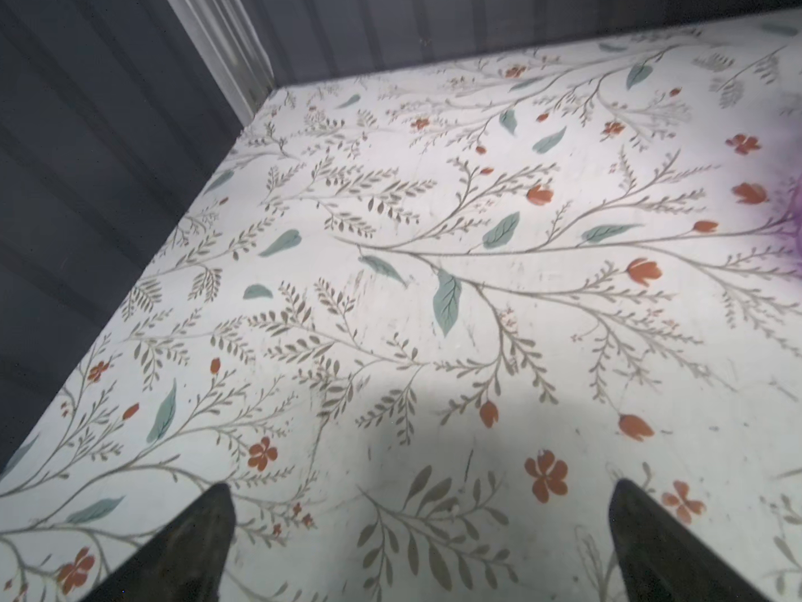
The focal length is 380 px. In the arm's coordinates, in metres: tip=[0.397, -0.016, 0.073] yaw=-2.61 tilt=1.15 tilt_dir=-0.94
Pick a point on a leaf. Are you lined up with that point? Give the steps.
Leaf: at (500, 234)
Spot straight below the gripper: (455, 539)
Offset right in the picture ~ 0.037 m
Offset up in the picture ~ 0.142 m
Picture right, in the arm's axes = (cos(yaw), sin(yaw)) = (cos(-2.61), sin(-2.61)) = (-0.862, -0.507)
Picture up, in the arm's axes = (-sin(yaw), cos(yaw)) = (0.507, -0.862)
Move = offset right * picture right + offset up * picture up = 0.037 * (-0.862, -0.507) + 0.142 * (0.507, -0.862) = (0.040, -0.141) m
Goal = tip + move = (0.397, -0.016) + (0.040, -0.141) = (0.437, -0.157) m
Length of the move = sqrt(0.040**2 + (-0.141)**2) = 0.147 m
Lined up (within 0.02 m)? 0.147 >= 0.02, so no
